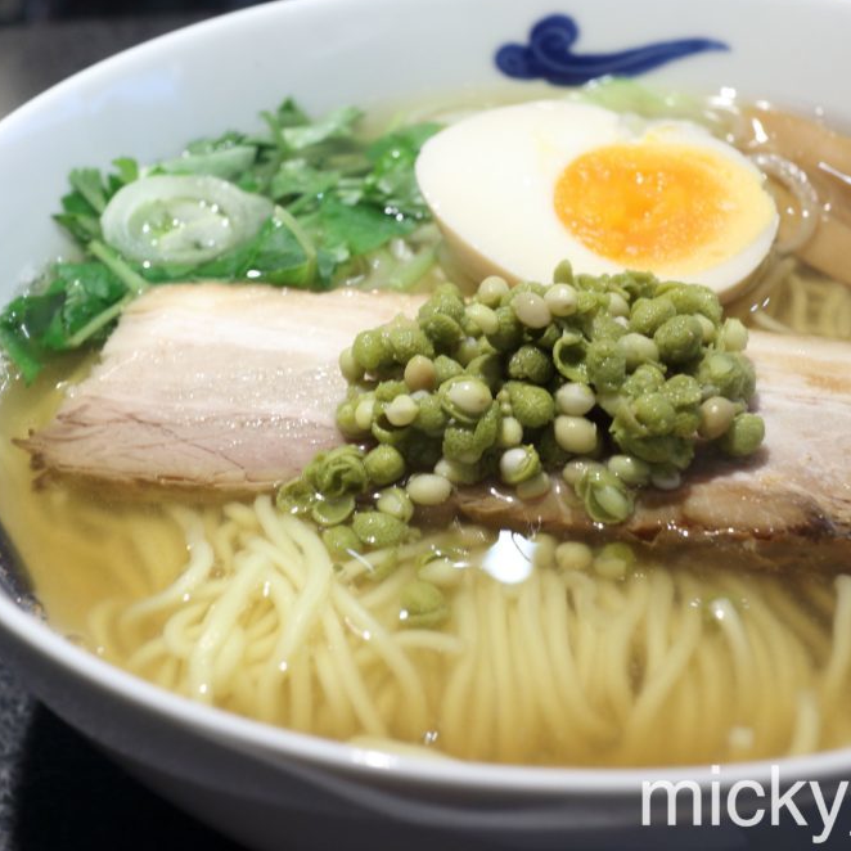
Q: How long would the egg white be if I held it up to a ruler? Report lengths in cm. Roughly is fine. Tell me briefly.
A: Around 5 cm, longest side.
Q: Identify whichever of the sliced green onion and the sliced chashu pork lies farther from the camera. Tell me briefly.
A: The sliced green onion.
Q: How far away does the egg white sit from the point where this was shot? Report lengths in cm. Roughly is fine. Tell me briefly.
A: Roughly 28 cm from the viewpoint.
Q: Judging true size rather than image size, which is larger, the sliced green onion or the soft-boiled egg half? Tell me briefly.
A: It's the soft-boiled egg half.
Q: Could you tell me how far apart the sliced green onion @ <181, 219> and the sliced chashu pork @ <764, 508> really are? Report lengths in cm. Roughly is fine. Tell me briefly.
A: approx 10 cm
